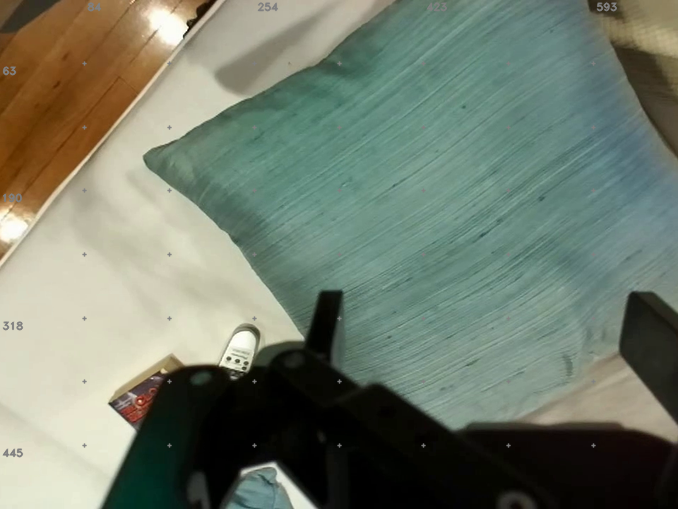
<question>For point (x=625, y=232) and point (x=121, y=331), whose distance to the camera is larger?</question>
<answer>point (x=121, y=331)</answer>
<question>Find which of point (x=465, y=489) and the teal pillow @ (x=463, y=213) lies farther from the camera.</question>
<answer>the teal pillow @ (x=463, y=213)</answer>
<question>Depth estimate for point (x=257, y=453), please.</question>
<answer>4.6 inches</answer>
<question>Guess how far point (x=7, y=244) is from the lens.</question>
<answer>51.5 inches</answer>
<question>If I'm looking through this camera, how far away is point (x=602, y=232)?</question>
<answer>13.7 inches</answer>
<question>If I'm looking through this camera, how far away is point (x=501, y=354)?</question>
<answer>14.5 inches</answer>
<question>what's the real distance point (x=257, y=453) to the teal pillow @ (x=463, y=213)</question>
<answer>10.4 inches</answer>
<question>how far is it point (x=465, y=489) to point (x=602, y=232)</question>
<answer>12.9 inches</answer>
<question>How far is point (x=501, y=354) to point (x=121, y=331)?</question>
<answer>22.1 inches</answer>
